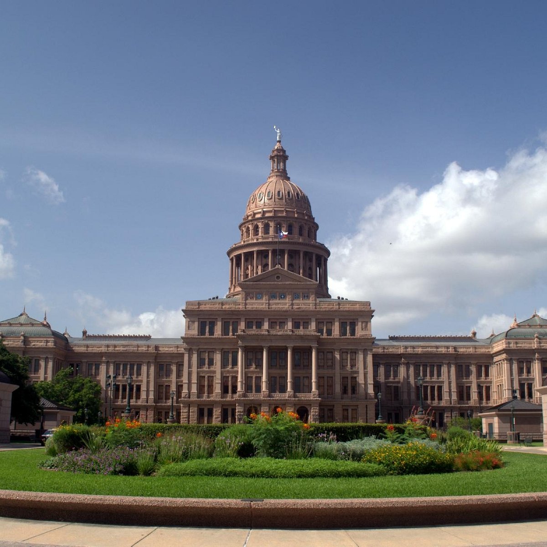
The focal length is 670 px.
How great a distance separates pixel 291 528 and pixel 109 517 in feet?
13.1

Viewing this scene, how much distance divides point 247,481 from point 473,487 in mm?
6381

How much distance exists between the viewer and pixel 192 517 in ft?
47.5

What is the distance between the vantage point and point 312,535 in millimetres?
13930

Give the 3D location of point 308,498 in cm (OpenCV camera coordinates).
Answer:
(82, 525, 1573)

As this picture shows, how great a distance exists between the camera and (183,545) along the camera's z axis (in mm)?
13008

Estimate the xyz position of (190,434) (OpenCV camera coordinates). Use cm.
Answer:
(-353, 684, 2866)

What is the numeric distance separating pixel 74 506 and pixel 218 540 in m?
3.53

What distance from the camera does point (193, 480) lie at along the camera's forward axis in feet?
65.3

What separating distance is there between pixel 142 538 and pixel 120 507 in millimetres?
1251

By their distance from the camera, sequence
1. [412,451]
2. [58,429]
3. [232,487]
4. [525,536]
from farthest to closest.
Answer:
[58,429], [412,451], [232,487], [525,536]

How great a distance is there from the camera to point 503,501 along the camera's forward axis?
1499 centimetres

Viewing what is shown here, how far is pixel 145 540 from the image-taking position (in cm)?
1331

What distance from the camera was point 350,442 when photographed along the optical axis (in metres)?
29.3

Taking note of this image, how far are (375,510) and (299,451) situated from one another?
11.7m

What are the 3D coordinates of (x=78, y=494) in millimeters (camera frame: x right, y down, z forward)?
(-4409, 4995, 15227)

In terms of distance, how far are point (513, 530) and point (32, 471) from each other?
16.1 metres

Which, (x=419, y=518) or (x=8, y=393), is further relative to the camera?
(x=8, y=393)

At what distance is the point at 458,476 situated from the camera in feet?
70.7

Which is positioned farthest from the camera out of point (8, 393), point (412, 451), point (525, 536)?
point (8, 393)

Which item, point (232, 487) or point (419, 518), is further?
point (232, 487)

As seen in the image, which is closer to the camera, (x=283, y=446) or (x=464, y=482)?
(x=464, y=482)

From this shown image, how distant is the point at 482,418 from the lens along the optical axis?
66.9 meters
